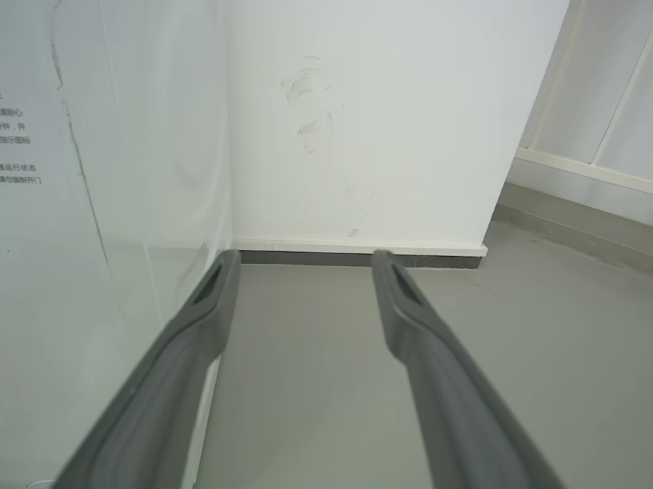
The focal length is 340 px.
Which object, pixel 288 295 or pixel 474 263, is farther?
pixel 474 263

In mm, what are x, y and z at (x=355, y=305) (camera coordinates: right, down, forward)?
(68, 149, 822)

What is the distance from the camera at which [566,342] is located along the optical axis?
79.0cm

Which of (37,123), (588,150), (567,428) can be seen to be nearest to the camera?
(37,123)

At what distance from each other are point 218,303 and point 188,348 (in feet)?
0.053

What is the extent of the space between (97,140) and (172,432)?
6.99 inches

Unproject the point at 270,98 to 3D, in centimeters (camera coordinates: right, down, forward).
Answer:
(-12.8, -32.9, 74.2)

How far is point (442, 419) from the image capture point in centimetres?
6.7

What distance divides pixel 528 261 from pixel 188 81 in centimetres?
109.5

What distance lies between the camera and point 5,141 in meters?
0.145

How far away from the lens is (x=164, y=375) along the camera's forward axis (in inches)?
2.55

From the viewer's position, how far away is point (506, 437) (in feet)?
0.193

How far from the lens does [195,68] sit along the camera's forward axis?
39.2 cm

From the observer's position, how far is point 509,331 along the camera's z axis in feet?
2.650

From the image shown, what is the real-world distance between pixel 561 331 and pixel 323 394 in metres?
0.606

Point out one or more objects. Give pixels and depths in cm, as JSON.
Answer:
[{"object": "washing machine", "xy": [3, 238], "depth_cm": 17.1}, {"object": "white wall", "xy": [383, 136], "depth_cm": 80.7}, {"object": "panelled wall", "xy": [649, 136], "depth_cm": 118.8}]

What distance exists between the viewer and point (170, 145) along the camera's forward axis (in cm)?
30.3
